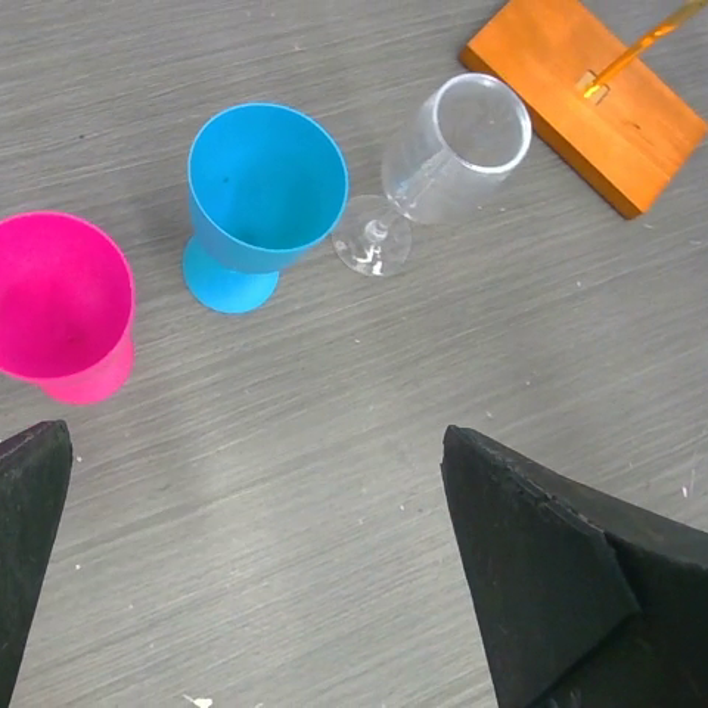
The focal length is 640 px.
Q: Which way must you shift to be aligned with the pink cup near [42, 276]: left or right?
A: For the pink cup near [42, 276], it's left.
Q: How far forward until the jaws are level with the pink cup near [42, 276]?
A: The pink cup near [42, 276]: 18.9 cm.
